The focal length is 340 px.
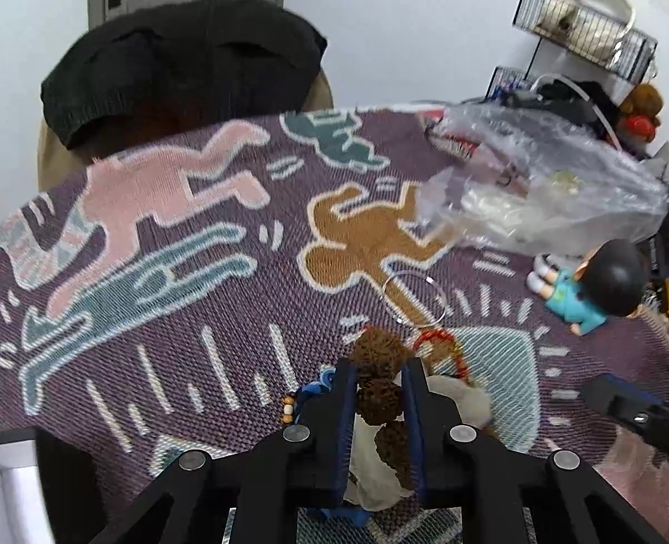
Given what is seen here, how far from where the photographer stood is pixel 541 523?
50 millimetres

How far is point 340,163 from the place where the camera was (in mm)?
360

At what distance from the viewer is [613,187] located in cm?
25.3

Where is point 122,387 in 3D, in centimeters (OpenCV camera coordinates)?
(-14.0, 7.2, 18.3)

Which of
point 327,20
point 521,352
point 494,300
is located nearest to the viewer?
point 521,352

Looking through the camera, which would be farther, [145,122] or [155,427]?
[145,122]

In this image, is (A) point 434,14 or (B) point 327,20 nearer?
(A) point 434,14

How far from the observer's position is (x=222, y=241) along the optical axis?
10.69 inches

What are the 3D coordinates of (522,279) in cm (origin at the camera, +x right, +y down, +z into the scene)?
(17.0, 0.6, 27.7)

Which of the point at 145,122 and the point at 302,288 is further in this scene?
the point at 145,122

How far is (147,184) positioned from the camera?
29.5cm

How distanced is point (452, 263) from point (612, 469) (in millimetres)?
221

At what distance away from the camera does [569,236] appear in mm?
237

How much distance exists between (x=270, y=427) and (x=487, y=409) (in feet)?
0.399

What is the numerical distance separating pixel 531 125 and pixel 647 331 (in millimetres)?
262

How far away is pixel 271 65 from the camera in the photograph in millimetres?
449

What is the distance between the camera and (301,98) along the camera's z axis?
0.488 m

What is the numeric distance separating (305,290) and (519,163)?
0.818 ft

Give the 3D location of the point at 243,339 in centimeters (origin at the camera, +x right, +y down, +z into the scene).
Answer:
(-6.1, 4.4, 21.7)

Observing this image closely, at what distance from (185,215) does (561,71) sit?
77.1 centimetres

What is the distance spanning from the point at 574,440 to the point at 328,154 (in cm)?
36.2

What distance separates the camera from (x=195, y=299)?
233 mm

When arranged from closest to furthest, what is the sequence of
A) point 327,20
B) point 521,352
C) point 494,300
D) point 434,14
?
point 521,352, point 494,300, point 434,14, point 327,20
